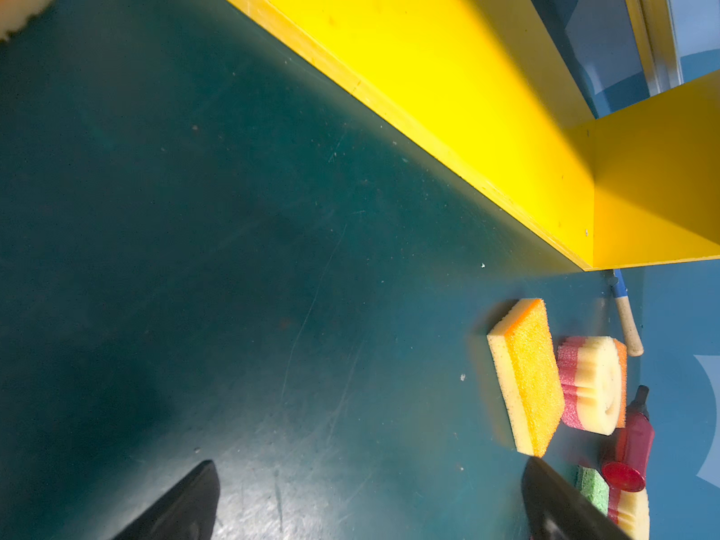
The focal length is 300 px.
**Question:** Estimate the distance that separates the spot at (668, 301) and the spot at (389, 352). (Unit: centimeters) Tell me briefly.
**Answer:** About 79.9 cm, straight-line.

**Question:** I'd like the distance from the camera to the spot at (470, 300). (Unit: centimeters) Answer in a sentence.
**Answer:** The depth is 23.3 cm.

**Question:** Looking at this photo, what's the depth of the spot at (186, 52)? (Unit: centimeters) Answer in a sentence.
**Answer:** The depth is 12.8 cm.

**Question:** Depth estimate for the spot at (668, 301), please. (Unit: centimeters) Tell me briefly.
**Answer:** Looks like 63.5 cm.

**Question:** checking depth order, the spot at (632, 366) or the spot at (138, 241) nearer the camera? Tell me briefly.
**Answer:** The spot at (138, 241), it seems.

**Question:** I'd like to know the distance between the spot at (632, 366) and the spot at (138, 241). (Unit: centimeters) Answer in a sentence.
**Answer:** My estimate is 79.1 cm.

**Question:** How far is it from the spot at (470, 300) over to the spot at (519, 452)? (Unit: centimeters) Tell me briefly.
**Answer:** roughly 14.6 cm

